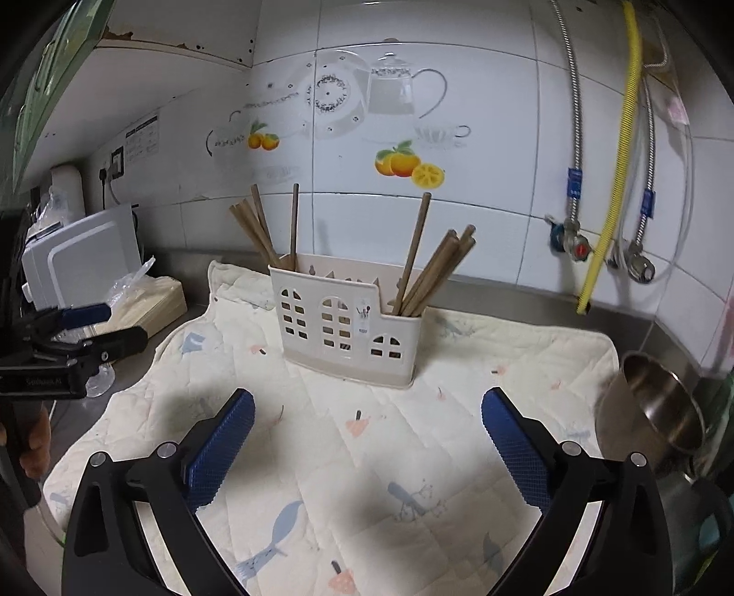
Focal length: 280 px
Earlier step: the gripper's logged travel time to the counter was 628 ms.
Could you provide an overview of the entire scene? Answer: A quilted, cream-coloured cloth with printed motifs covers a counter, and a plastic holder containing wooden sticks stands on it. Behind it is a white tiled wall decorated with fruit and tableware, with a yellow hose and metal-braided pipes to the right. A metal pot is at the right, while another gripper and a hand are partly visible at the left.
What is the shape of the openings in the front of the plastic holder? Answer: The openings form arched, window-like shapes divided into small panes.
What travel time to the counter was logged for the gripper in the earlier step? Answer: The logged travel time was 628 ms.
Distance between the caddy at <349, 317> and the spot at <253, 389> please Answer: 6.4 inches
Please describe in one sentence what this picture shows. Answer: The picture shows a gripper with two blue-padded jaws facing a light-coloured plastic holder of wooden sticks, which stands on a quilted cloth in front of a tiled wall.
I want to know how far the caddy at <349, 317> is from the camera. Answer: 12.7 inches
Give me the range from the camera to the spot at <130, 378>. Answer: 13.1 inches
